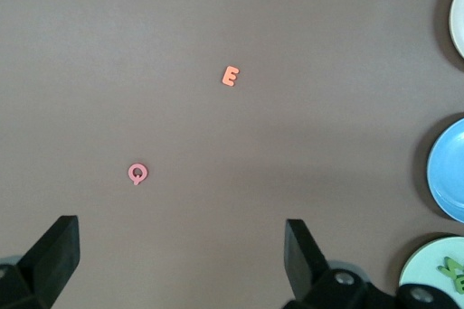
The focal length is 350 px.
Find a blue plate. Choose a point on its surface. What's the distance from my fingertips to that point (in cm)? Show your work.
Where the fingertips would meet: at (182, 235), depth ~ 16.4 cm
Blue plate: at (459, 158), depth ~ 60.9 cm
Ahead = object depth - fingertip depth = 60.9 - 16.4 = 44.5 cm
Right of the fingertips ~ 45.8 cm
Down from the fingertips ~ 3.5 cm
Total distance = sqrt(ahead**2 + right**2 + down**2) = sqrt(44.5**2 + 45.8**2 + 3.5**2) = 64.0 cm
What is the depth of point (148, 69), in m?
0.616
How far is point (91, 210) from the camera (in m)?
0.635
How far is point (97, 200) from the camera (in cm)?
63.3
